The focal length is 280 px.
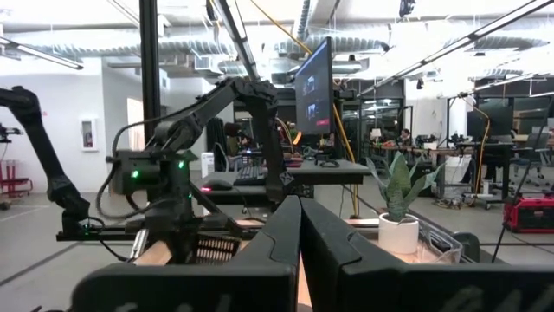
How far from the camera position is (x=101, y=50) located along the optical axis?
4360mm

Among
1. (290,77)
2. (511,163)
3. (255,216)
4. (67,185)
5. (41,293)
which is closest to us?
(67,185)

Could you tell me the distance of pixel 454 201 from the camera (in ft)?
12.533

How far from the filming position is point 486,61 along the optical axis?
4743 mm

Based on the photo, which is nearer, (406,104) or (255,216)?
(255,216)

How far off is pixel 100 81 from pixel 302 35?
3589 mm

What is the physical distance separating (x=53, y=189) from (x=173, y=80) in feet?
15.925

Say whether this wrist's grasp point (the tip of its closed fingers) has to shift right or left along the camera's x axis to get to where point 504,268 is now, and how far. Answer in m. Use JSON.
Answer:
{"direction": "right", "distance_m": 0.019}

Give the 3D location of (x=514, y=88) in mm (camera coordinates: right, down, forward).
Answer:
(4029, -1159, 4669)

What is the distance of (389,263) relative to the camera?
5.7cm

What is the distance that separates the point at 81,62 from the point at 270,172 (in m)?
5.453

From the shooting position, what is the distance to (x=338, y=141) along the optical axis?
1.485 meters

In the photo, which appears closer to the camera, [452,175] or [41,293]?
[41,293]

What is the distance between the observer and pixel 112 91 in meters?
5.108

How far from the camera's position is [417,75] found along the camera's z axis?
16.707 feet

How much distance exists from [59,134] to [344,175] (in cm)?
555.6

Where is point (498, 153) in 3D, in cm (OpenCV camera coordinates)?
(303.2, -5.5, 377.3)

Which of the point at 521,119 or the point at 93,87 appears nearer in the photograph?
the point at 521,119

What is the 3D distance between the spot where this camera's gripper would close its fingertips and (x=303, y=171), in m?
1.031

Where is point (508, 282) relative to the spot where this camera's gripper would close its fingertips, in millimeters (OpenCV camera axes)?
(20, -2, -73)

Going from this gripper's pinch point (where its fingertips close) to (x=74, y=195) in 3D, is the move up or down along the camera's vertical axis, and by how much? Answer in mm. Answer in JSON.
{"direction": "down", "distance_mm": 87}

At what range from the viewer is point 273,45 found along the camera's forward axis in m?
4.461

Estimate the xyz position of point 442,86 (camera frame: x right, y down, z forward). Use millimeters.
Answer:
(3000, -1279, 4979)

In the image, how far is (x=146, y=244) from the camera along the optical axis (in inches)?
29.04

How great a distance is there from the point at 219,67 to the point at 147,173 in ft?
16.342

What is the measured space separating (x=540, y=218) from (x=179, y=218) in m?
3.886

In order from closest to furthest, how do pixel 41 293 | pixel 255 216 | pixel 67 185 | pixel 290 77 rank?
1. pixel 67 185
2. pixel 255 216
3. pixel 41 293
4. pixel 290 77
